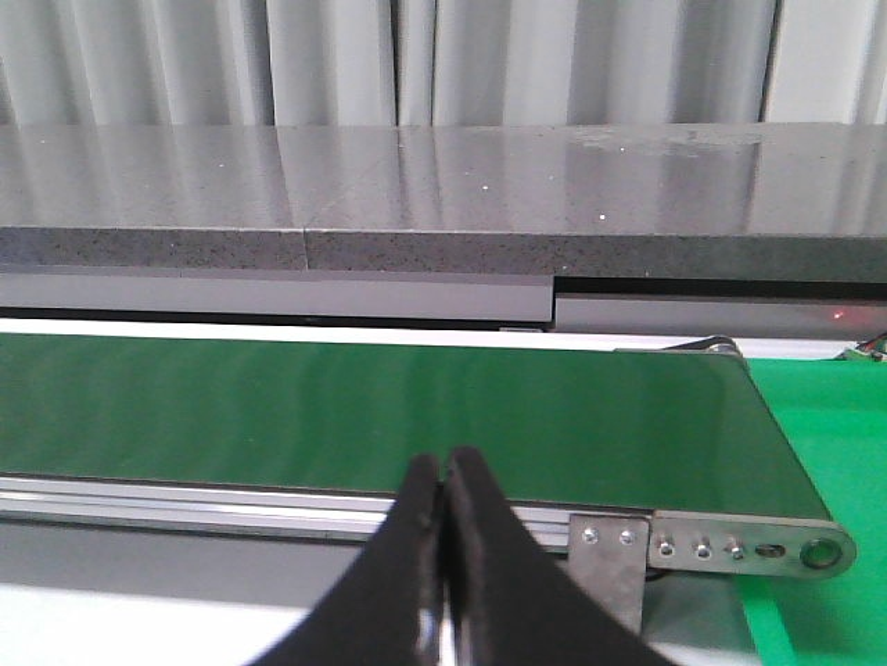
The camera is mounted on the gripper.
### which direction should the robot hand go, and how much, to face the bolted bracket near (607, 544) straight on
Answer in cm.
I'd say 7.1 cm right and 12.7 cm down.

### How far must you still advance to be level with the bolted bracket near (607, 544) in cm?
Something like 14.5 cm.

